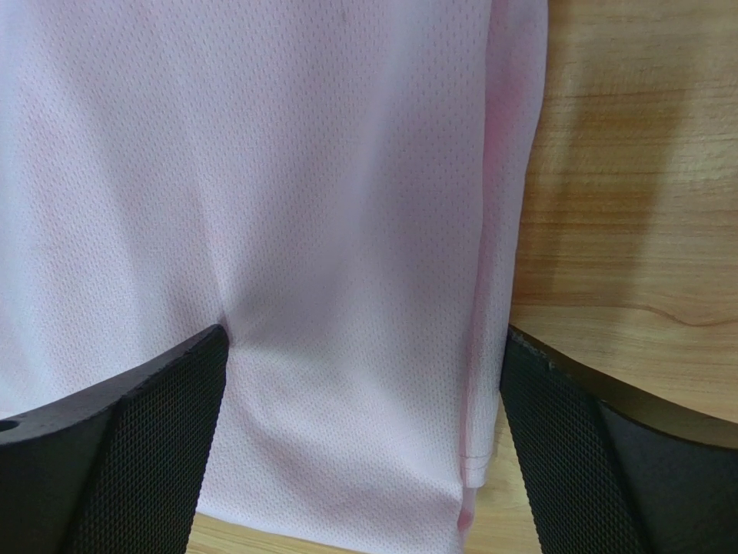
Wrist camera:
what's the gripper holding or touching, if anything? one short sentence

Its fingers are touching a pale pink mesh cloth.

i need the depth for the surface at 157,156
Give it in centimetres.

Somewhere near 13.6 cm.

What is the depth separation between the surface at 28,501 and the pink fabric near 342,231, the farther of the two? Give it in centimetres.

by 6.8 cm

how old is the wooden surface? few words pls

Can't tell from a photo

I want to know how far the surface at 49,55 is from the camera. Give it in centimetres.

The depth is 12.8 cm.

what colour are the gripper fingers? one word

Black

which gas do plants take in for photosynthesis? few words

Carbon dioxide

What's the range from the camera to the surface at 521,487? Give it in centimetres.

Estimated at 18.0 cm.

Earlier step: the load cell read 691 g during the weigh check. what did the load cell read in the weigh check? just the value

691 g

